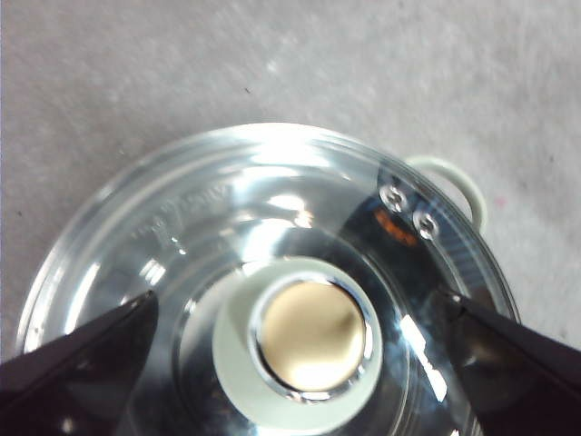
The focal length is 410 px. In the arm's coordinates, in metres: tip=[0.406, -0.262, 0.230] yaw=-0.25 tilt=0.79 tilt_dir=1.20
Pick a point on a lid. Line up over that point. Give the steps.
Lid: pixel (182, 236)
Where the gripper would land: (289, 315)
Gap right in the picture ≈ -0.057 m
Gap up in the picture ≈ 0.064 m
Picture right, in the arm's axes = (cos(yaw), sin(yaw)) = (cos(-0.25), sin(-0.25)) = (0.969, -0.247)
Picture up, in the arm's axes = (-sin(yaw), cos(yaw)) = (0.247, 0.969)
Move = gap right × picture right + gap up × picture up = -0.057 × (0.969, -0.247) + 0.064 × (0.247, 0.969) = (-0.039, 0.076) m
New position = tip + move = (0.406, -0.262) + (-0.039, 0.076) = (0.367, -0.186) m
Distance to move = √((-0.039)² + 0.076²) = 0.085 m
Lined up before moving (within 0.02 m)? 0.085 ≥ 0.02, so no
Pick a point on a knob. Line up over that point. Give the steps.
Knob: pixel (304, 341)
Where the gripper would land: (289, 315)
Gap right in the picture ≈ 0.005 m
Gap up in the picture ≈ -0.009 m
Picture right, in the arm's axes = (cos(yaw), sin(yaw)) = (cos(-0.25), sin(-0.25)) = (0.969, -0.247)
Picture up, in the arm's axes = (-sin(yaw), cos(yaw)) = (0.247, 0.969)
Move = gap right × picture right + gap up × picture up = 0.005 × (0.969, -0.247) + (-0.009) × (0.247, 0.969) = (0.003, -0.010) m
New position = tip + move = (0.406, -0.262) + (0.003, -0.010) = (0.409, -0.272) m
Distance to move = √(0.003² + (-0.010)²) = 0.010 m
Lined up before moving (within 0.02 m)? 0.010 < 0.02, so yes
